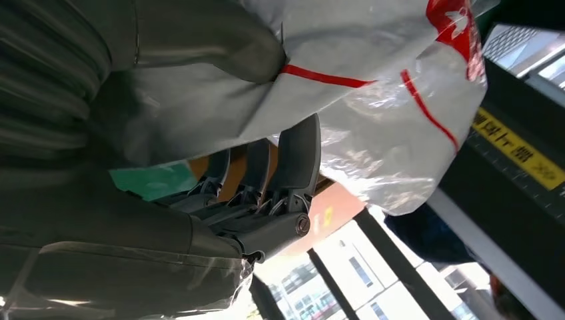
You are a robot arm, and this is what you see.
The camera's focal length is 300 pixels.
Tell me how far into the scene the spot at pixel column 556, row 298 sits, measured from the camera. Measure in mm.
201 mm

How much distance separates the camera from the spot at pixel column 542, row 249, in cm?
21.5 cm

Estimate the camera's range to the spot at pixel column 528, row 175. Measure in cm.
23.9 cm

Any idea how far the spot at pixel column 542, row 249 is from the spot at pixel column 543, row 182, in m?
0.054 m

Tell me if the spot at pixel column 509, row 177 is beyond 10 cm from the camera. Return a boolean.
true

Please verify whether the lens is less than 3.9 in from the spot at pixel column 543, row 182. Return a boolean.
false

